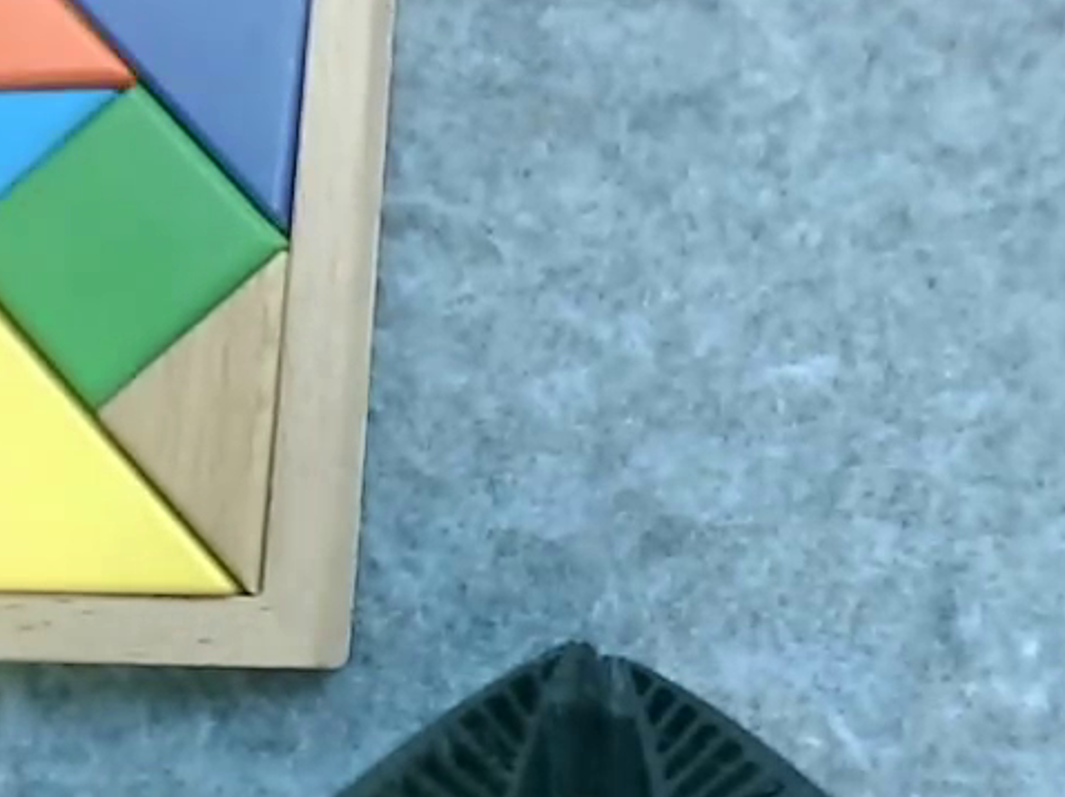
Input: 21 mm: is the green square wider than that?
Output: yes
Input: Looking at this photo, what's the depth of the green square, in millimetres?
Output: 142
Input: Looking at this photo, what's the depth of the tan triangle @ (192, 419), in millimetres?
Output: 138
